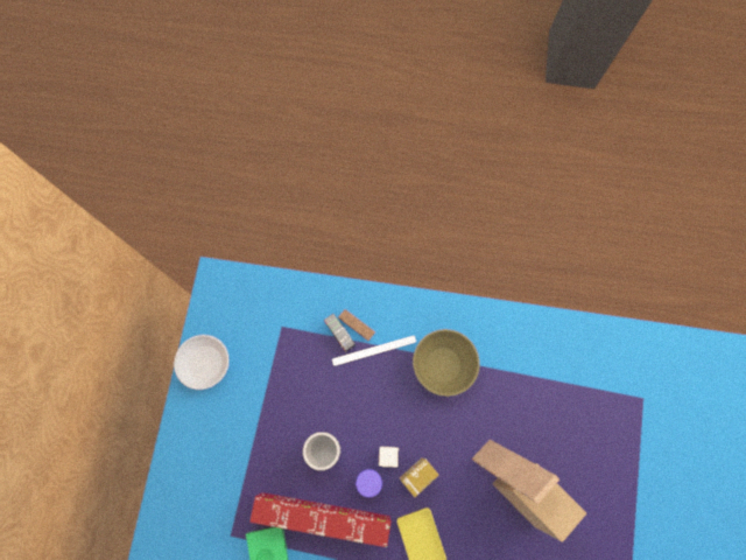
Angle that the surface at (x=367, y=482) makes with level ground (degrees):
0
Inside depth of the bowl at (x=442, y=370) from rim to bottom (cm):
3.8
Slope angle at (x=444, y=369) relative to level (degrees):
0
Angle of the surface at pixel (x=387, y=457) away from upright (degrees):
90
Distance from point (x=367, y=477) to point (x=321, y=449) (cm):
8.6
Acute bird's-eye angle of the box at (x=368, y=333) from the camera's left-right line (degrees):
37
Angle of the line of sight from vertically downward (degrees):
15
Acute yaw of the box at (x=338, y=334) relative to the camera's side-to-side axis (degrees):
55
